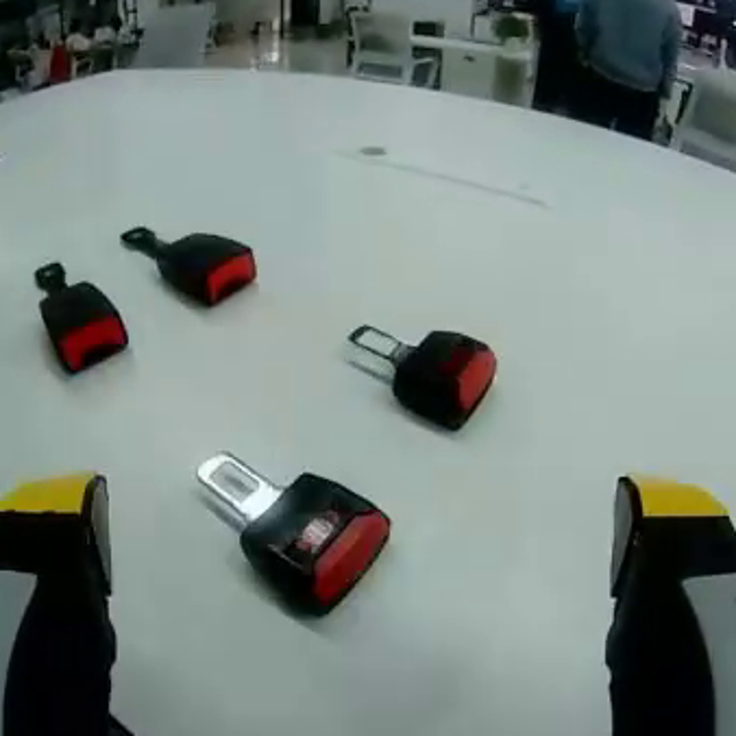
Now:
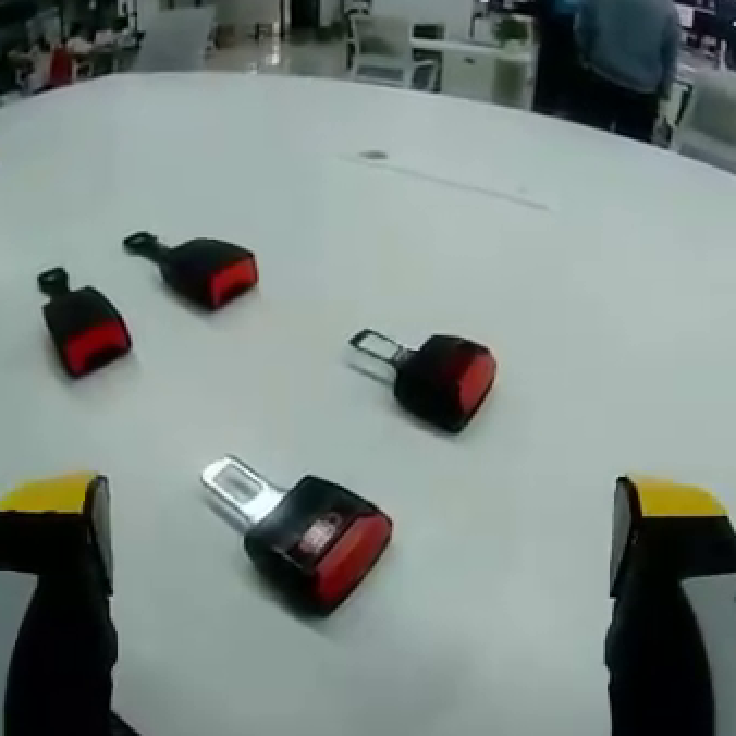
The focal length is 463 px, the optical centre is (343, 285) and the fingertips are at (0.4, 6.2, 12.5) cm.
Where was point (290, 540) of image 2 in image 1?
[287, 538]
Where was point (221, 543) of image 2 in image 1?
[217, 540]
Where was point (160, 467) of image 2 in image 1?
[158, 463]
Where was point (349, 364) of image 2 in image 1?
[347, 361]
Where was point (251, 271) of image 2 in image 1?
[249, 266]
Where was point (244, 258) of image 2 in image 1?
[242, 253]
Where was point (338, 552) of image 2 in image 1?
[335, 550]
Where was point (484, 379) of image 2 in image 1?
[484, 376]
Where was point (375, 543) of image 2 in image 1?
[373, 541]
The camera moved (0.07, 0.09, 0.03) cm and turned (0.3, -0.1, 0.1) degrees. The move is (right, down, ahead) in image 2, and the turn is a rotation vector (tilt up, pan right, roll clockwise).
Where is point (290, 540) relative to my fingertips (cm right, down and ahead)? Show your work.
Match in image 1: (287, 538)
Lens distortion: too large to triangulate
Depth: about 16.1 cm
Right of the camera: about -2.1 cm
Down from the camera: about 10.0 cm
From the fingertips = (right, down, depth) - fingertips = (-2.1, 10.0, 16.1) - (0.4, 6.2, 12.5) = (-2.5, 3.8, 3.6) cm
Between the fingers? no
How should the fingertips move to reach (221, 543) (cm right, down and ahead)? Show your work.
Match in image 1: (217, 540)
Lens distortion: too large to triangulate
Depth: about 18.1 cm
Right of the camera: about -5.6 cm
Down from the camera: about 11.7 cm
From the fingertips = (right, down, depth) - fingertips = (-5.6, 11.7, 18.1) - (0.4, 6.2, 12.5) = (-6.0, 5.5, 5.6) cm
Between the fingers? no
